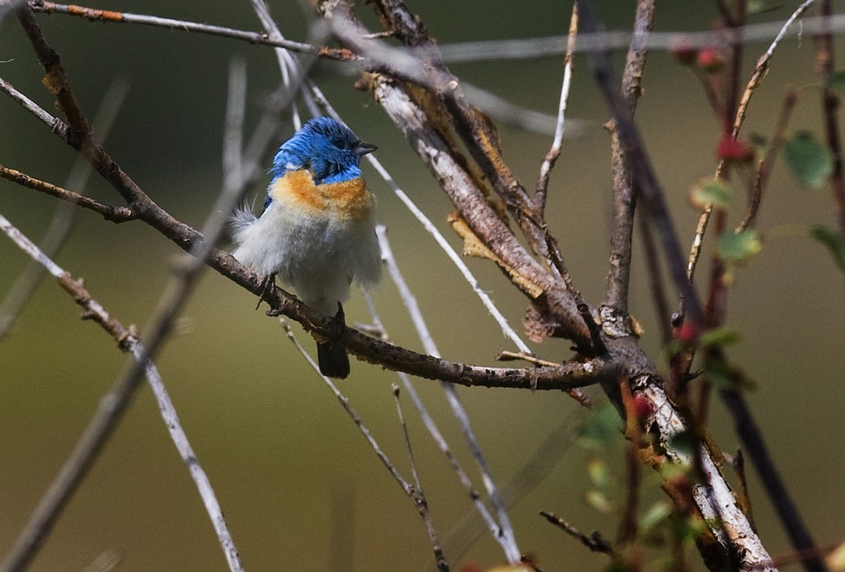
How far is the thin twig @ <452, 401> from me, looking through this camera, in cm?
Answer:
61.8 centimetres
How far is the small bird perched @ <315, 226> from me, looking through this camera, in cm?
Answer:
74.1 centimetres
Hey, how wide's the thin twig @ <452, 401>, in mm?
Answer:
5 millimetres
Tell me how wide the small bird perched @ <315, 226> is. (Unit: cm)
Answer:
7.4 centimetres
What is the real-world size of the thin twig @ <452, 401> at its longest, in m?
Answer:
0.156 metres
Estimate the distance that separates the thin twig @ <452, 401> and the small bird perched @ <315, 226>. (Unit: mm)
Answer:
163 millimetres
